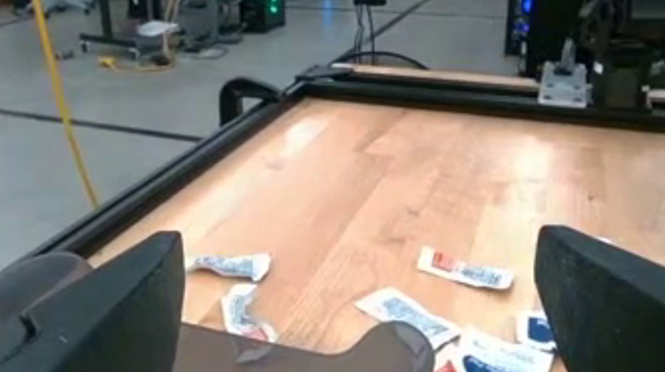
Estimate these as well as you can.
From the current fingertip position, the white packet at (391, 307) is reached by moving 4.7 cm right, 17.8 cm down and 24.1 cm forward.
